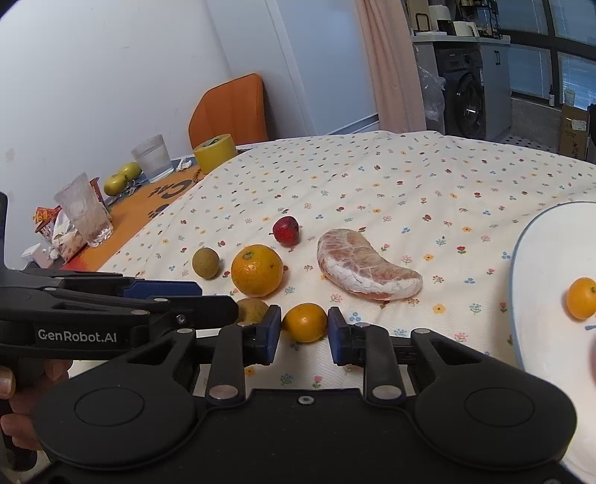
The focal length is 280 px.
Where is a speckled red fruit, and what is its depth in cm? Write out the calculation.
Location: (286, 231)
Edge pixels: (284, 216), (286, 245)
Size in the image = √((286 - 284)² + (245 - 216)²) = 29 px
True size ≈ 2.5 cm
Distance from the camera = focal length · true size / size in the image = 280 · 2.5 / 29 = 24.1 cm
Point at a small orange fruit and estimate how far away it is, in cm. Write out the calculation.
Location: (257, 267)
Edge pixels: (238, 252), (275, 289)
Size in the image = √((275 - 238)² + (289 - 252)²) = 52 px
True size ≈ 3.7 cm
Distance from the camera = focal length · true size / size in the image = 280 · 3.7 / 52 = 19.9 cm
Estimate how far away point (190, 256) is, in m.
0.273
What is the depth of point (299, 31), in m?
0.712
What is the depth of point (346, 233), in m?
0.214
